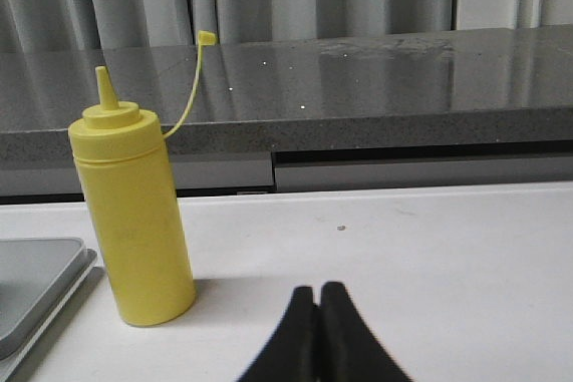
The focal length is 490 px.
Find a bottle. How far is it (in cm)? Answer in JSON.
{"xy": [121, 160], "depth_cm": 33.7}
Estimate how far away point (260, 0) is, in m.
1.153
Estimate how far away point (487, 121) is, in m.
0.554
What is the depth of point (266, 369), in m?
0.078
